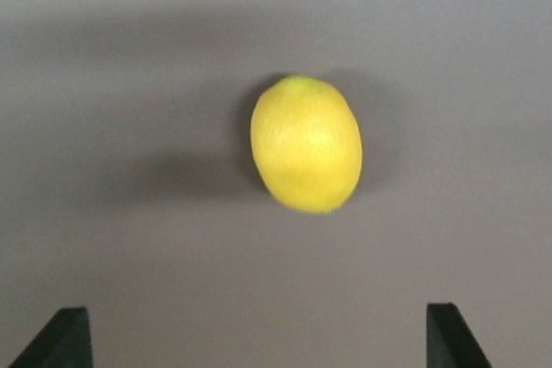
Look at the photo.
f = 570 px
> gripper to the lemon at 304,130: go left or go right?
Right.
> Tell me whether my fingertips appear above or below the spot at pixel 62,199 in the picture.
Below.
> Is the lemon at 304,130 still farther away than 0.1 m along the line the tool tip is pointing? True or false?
True.
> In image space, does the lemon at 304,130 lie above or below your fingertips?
Above.
